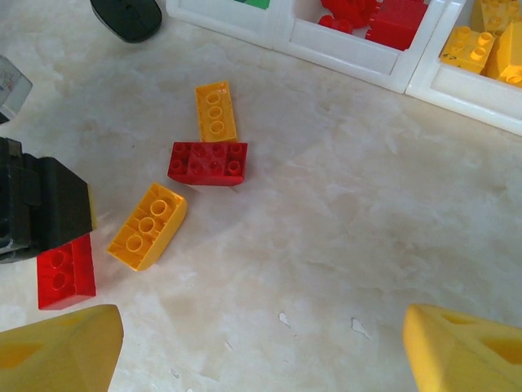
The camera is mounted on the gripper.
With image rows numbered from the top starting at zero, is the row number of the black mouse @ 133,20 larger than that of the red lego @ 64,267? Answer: No.
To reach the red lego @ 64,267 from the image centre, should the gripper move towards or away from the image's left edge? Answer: Towards.
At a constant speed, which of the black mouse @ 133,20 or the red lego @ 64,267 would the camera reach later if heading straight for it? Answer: The black mouse.
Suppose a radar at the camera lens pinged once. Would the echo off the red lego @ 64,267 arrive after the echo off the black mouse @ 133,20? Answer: No.
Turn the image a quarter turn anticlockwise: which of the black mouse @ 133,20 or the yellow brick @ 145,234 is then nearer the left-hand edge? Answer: The black mouse.
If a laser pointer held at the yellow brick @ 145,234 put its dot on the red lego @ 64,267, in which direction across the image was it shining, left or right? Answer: Left.
